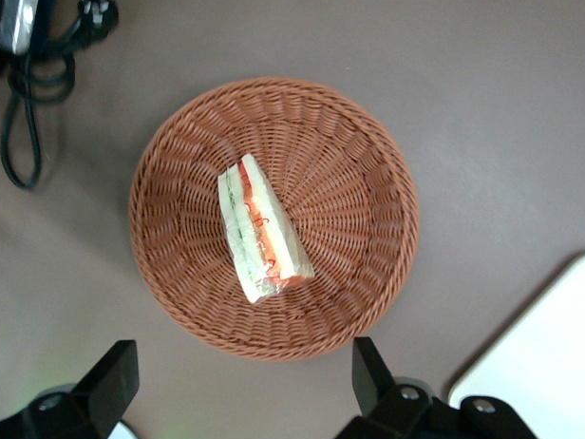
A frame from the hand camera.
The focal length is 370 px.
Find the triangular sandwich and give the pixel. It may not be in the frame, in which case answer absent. (259, 231)
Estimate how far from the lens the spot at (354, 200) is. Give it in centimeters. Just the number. 40.1
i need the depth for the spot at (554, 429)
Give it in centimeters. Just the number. 46.0
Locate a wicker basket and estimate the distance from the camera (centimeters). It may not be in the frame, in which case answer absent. (358, 183), 39.9 cm
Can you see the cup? no
